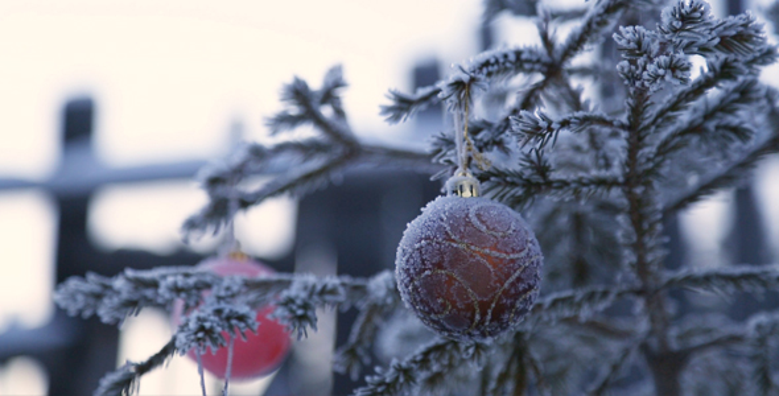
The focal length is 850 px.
the ornament hanging string at <465, 139> overall length (centimeters) = 4
the frosted christmas ornament at <469, 264> real width (centimeters) = 6
d(the frosted christmas ornament at <469, 264>, the ornament hanging string at <465, 139>) (centimeters) = 6
